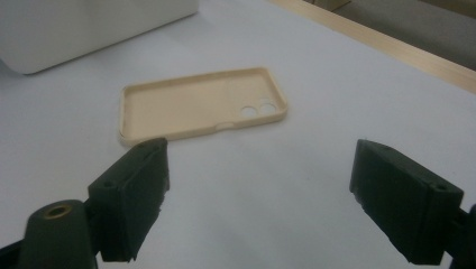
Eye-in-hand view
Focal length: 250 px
What's the end-to-end length of the beige plastic phone case?
[A] 119 millimeters
[B] 169 millimeters
[C] 59 millimeters
[D] 84 millimeters
B
how far away is the beige plastic phone case from the camera in this shot
[A] 1036 millimeters
[B] 258 millimeters
[C] 652 millimeters
[D] 410 millimeters
B
